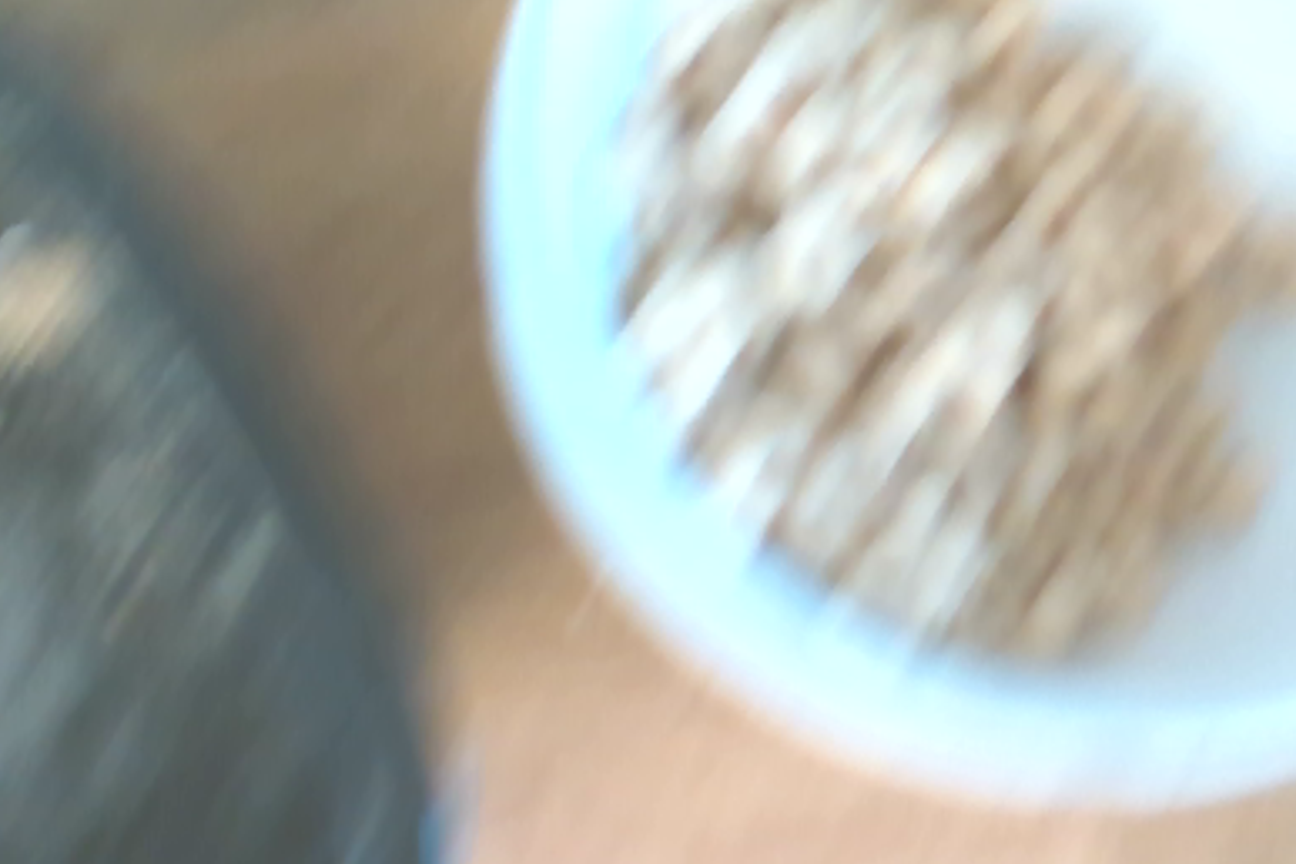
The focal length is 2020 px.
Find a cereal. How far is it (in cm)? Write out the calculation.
Pixel: (946, 262)
Edge pixels: (702, 15), (1177, 546)
Span in pixels = sqrt((1177 - 702)^2 + (546 - 15)^2) = 712 px
Real span: about 10.0 cm
Distance = focal length * real span / span in pixels = 2020 * 10.0 / 712 = 28.4 cm
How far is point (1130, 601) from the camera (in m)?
0.279
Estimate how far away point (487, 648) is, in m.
0.287
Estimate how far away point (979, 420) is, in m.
0.281
